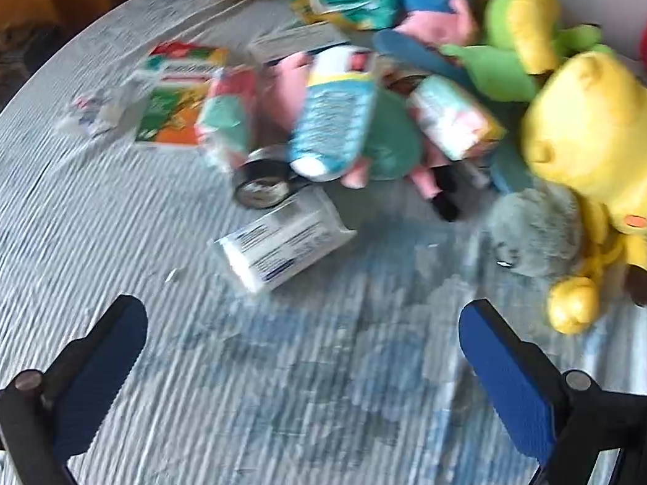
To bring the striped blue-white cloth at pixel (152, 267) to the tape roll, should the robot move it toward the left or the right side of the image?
right
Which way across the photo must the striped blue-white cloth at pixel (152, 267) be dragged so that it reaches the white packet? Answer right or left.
right
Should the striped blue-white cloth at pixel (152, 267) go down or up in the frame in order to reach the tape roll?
up
